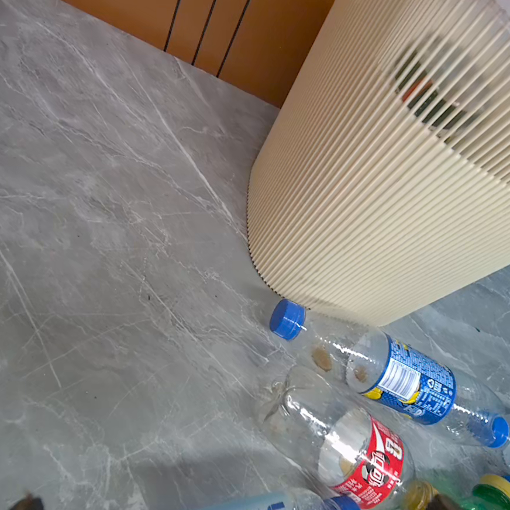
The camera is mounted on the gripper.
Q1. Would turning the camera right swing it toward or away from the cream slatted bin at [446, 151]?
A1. Toward.

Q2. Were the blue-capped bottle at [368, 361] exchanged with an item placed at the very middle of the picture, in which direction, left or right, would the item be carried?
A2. Right.

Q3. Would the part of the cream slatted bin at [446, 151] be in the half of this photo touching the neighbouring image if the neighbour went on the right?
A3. Yes.

